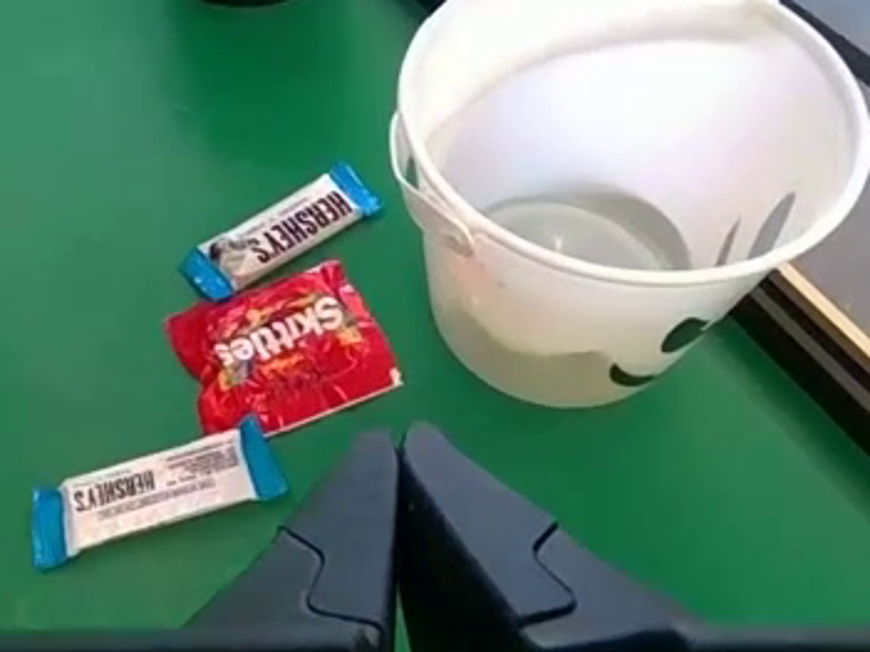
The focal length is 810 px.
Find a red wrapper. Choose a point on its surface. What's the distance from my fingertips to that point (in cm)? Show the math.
Where the fingertips would meet: at (400, 460), depth: about 10.9 cm
Red wrapper: at (286, 350), depth: about 33.6 cm
Forward = object depth - fingertip depth = 33.6 - 10.9 = 22.7 cm
Right of the fingertips: about -2.6 cm
Down from the fingertips: about -0.7 cm
Total distance = sqrt(forward^2 + right^2 + down^2) = sqrt(22.7^2 + (-2.6)^2 + (-0.7)^2) = 22.9 cm
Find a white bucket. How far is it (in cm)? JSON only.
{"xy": [633, 120], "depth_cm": 33.7}
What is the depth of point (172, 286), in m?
0.364
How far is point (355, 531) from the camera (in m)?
0.072
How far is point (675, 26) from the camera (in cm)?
30.2
